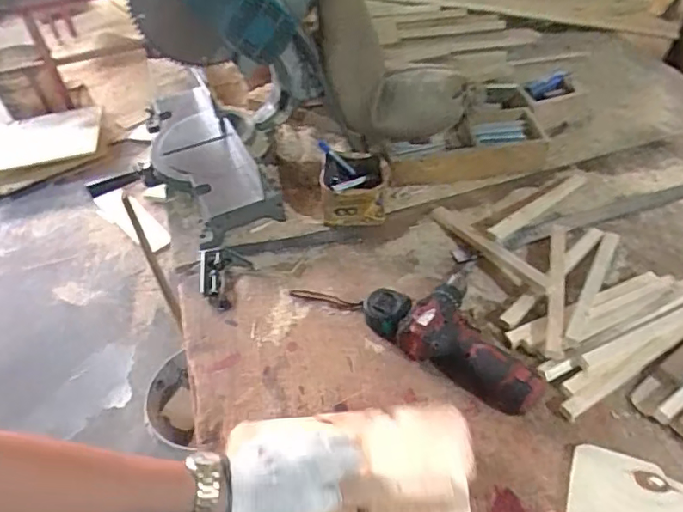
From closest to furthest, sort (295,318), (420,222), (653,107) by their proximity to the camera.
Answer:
(295,318) → (420,222) → (653,107)

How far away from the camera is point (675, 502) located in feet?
1.84

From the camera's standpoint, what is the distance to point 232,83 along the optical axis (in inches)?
47.81

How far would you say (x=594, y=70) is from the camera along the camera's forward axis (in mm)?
1004

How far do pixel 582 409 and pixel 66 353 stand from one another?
1609mm

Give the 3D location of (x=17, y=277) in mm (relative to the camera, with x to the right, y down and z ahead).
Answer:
(-1119, 76, 1844)

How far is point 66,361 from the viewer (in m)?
1.71

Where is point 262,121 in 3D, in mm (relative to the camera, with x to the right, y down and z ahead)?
(-151, -258, 1021)

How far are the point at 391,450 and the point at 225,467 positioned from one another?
19.4cm

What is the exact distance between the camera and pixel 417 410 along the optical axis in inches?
25.05

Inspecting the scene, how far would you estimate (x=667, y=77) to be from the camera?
974 millimetres

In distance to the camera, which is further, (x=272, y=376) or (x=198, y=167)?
(x=198, y=167)

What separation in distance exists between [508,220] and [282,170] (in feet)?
1.36

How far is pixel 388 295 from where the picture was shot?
0.74 meters

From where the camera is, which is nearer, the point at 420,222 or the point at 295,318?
the point at 295,318

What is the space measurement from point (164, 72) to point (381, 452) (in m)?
1.09

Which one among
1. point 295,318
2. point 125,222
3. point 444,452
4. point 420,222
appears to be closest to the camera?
point 444,452

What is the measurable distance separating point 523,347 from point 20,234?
198.9cm

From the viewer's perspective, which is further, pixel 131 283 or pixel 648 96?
pixel 131 283

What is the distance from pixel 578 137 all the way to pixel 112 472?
897 mm

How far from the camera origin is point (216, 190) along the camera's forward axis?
0.93 meters

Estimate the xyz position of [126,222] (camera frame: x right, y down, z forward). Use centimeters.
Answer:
(-87.9, -13.6, 218.5)

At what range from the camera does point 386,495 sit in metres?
0.55
